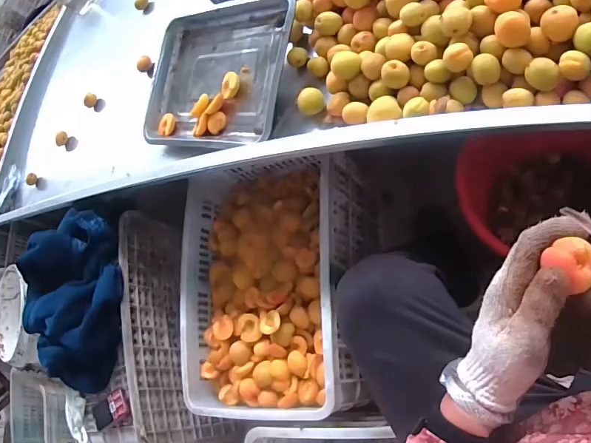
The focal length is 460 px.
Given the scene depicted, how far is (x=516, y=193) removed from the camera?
0.774m

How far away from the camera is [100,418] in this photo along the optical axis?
84.1 cm

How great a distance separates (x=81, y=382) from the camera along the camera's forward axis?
895mm

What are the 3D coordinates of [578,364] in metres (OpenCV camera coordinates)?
(0.279, 0.145, 0.375)

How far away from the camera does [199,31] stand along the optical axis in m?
0.841

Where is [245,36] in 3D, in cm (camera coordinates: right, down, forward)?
(-10.8, -32.5, 76.9)

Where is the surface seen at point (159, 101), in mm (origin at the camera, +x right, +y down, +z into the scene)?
(-289, -240, 876)

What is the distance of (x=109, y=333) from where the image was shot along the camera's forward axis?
34.22 inches

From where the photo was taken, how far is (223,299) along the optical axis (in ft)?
3.046

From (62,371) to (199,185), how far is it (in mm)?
518

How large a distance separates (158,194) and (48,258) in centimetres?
36.8

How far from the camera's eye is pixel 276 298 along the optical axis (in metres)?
0.820

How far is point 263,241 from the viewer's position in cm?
90.8

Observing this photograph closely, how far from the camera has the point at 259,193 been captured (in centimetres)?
100.2
